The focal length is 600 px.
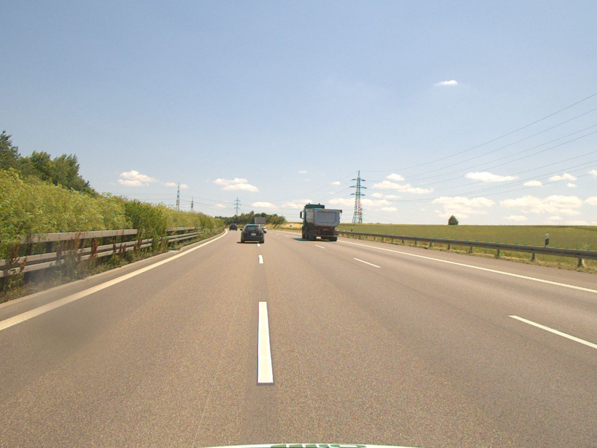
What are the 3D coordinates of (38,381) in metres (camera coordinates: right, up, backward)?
(-2.58, -1.49, -5.94)

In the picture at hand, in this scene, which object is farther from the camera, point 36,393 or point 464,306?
point 464,306

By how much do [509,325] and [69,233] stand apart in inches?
453

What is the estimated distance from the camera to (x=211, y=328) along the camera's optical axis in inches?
356

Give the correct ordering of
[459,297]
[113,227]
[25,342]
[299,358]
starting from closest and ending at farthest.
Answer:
[299,358]
[25,342]
[459,297]
[113,227]

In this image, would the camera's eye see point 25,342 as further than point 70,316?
No

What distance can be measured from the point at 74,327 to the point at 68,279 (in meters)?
5.67

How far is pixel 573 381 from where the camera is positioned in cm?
622

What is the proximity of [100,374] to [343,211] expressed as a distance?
169 ft

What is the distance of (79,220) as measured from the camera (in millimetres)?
16801

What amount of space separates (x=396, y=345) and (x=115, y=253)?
12715mm

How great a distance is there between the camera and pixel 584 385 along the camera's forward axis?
19.7 feet

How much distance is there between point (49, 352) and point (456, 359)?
4.87 m

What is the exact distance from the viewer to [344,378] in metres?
6.26

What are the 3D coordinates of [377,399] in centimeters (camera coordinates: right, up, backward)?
(72, -152, -550)

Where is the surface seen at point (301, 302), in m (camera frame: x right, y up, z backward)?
(0.05, -1.49, -11.98)

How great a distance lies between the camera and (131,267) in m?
19.6

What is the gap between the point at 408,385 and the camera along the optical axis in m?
5.98

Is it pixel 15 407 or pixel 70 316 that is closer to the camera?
pixel 15 407

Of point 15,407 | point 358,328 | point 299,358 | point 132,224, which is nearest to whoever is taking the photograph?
point 15,407

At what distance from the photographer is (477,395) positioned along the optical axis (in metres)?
5.72

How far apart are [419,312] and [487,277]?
916 cm

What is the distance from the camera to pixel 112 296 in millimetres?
13021
